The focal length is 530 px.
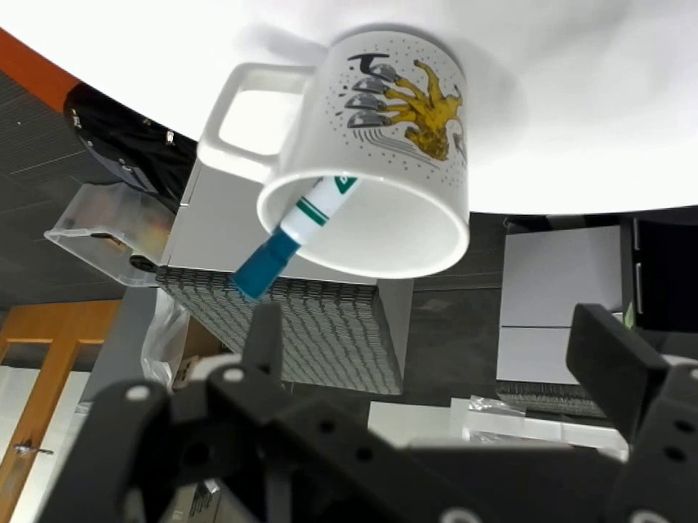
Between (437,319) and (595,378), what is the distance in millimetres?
2498

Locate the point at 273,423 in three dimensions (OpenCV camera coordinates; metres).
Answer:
(-0.013, 0.028, 0.092)

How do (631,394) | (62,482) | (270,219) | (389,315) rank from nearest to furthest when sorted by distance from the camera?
1. (62,482)
2. (631,394)
3. (270,219)
4. (389,315)

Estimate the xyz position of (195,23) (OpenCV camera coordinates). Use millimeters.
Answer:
(-73, -114, 252)

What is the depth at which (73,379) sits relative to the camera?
3624mm

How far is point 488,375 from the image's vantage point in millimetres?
3235

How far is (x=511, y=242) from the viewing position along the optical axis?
1806mm

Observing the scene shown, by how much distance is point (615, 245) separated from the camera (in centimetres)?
162.7

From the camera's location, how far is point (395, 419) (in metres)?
3.765

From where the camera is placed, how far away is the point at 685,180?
296 mm

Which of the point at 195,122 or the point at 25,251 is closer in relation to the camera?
the point at 195,122

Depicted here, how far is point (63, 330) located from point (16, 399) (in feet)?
2.484

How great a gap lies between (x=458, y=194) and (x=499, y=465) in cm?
13.5

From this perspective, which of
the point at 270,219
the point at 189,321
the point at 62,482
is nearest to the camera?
the point at 62,482

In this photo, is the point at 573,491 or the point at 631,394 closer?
the point at 573,491

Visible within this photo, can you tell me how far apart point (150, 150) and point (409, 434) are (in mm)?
2868

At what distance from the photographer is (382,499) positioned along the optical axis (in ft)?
0.239

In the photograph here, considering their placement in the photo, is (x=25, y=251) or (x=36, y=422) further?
(x=36, y=422)

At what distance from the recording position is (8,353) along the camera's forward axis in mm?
4100

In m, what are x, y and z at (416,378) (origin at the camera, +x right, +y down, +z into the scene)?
(0.443, 0.775, 3.568)

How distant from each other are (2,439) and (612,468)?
15.308 feet

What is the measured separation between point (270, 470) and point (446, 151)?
152 mm

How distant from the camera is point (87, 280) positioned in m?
3.262
